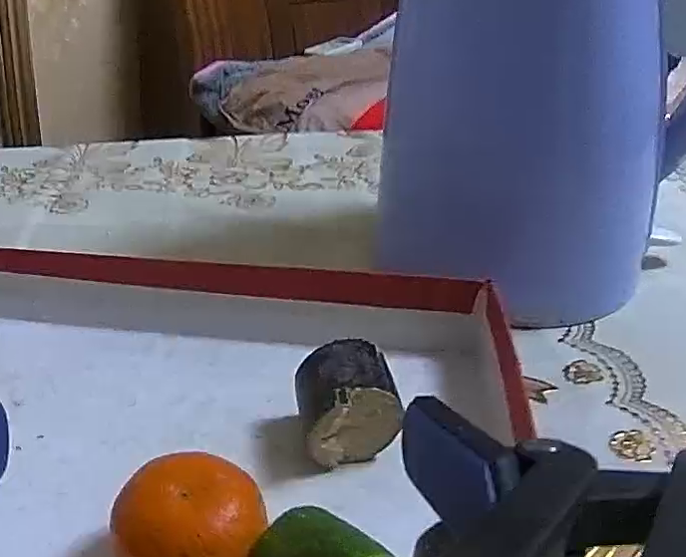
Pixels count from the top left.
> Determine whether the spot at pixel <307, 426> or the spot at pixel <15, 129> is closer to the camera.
the spot at pixel <307, 426>
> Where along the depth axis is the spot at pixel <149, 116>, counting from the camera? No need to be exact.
1203 millimeters
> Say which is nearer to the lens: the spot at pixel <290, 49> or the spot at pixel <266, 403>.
the spot at pixel <266, 403>
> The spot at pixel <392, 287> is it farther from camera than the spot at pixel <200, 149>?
no
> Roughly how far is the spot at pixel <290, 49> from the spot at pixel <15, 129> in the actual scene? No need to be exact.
522 millimeters
